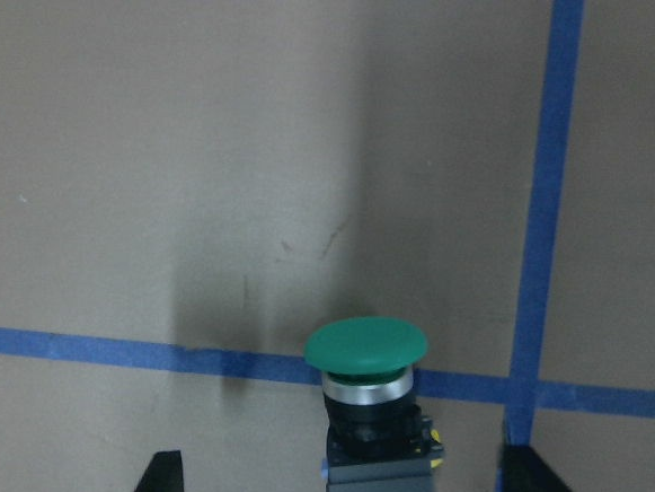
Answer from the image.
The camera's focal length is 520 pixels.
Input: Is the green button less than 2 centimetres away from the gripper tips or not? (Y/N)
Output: N.
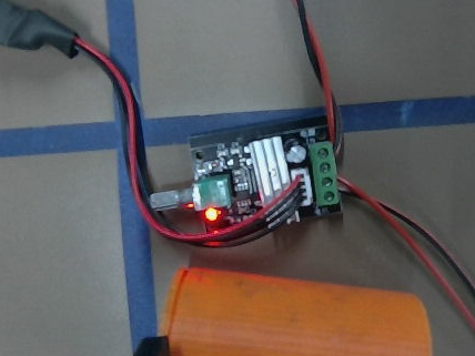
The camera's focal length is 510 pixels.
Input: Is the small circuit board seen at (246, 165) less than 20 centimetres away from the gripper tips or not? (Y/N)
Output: Y.
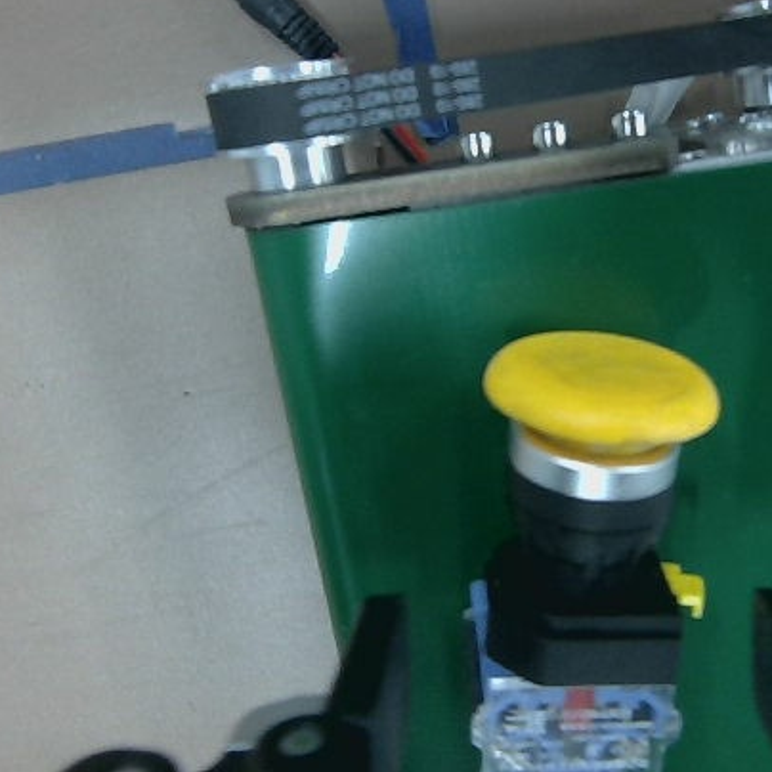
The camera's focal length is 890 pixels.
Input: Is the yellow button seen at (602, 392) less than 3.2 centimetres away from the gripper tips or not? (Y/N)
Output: N.
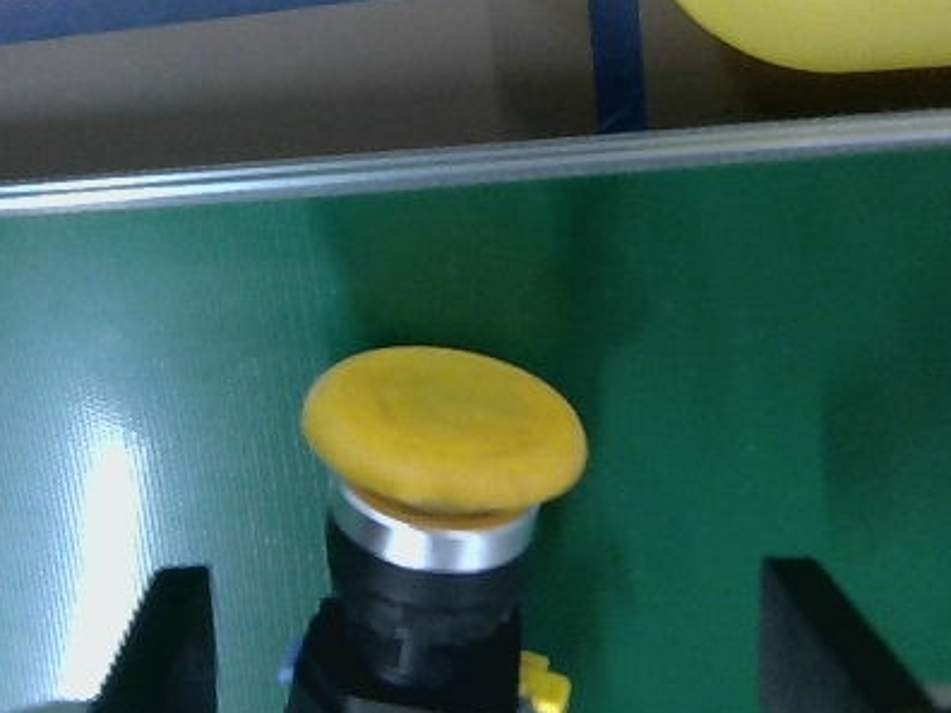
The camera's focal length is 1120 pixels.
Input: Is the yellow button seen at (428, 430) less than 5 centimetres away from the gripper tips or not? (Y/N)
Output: Y.
